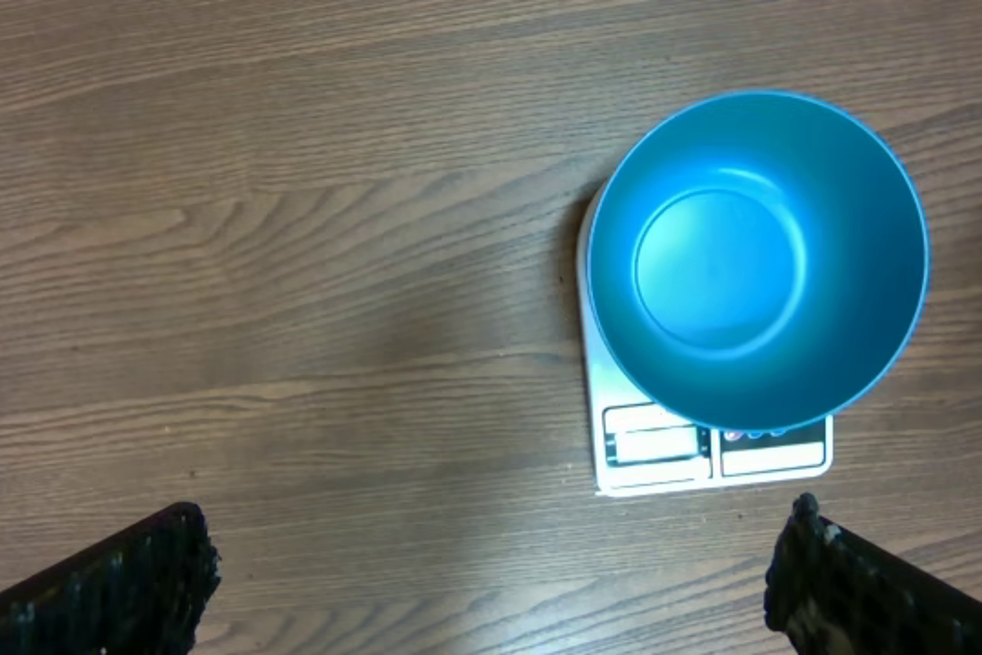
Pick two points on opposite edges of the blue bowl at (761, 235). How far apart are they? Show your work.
Actual span ≈ 16.7 cm
Edges: (758, 91), (758, 430)
Span in pixels = 430 - 91 = 339 px
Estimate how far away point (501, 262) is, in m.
0.390
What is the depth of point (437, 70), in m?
0.385
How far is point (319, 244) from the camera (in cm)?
39.0
